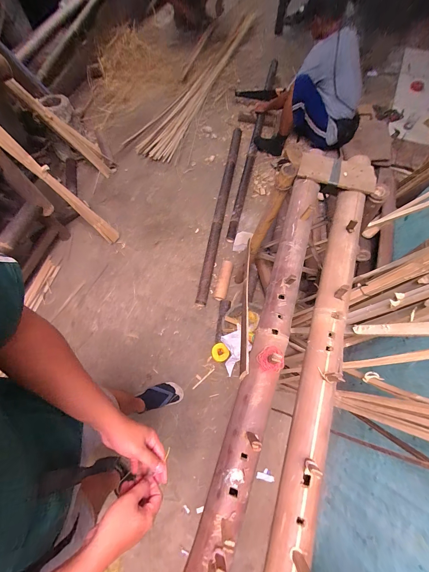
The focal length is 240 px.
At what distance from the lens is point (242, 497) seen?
0.405m

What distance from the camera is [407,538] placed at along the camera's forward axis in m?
0.598

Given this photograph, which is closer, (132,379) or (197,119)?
(132,379)

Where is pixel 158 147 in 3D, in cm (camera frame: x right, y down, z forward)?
(-45.9, -112.8, 197.6)

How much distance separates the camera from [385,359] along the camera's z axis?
2.050 ft

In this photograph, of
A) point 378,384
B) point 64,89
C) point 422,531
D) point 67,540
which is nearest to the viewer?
point 67,540

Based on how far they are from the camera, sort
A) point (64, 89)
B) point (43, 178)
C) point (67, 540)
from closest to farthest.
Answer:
1. point (67, 540)
2. point (43, 178)
3. point (64, 89)

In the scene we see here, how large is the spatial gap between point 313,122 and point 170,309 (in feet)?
5.846

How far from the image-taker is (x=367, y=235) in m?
1.303

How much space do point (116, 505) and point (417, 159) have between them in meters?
2.507

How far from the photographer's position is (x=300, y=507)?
1.286 feet

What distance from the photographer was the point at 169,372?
1309 mm

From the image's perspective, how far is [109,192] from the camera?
1697 mm

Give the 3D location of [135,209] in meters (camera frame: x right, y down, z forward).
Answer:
(-0.551, -0.535, 1.698)

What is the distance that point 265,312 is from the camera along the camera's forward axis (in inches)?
20.22

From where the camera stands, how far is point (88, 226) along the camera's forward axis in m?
1.571

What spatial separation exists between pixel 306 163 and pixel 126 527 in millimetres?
851

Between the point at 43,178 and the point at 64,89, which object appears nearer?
the point at 43,178

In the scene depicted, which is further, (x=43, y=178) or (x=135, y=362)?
(x=135, y=362)

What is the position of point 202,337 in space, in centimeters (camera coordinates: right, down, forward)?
(-6.5, 29.2, 136.6)

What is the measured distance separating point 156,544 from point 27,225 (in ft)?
5.372

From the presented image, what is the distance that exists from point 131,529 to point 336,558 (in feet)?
2.772

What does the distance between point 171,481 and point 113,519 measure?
92.4 cm
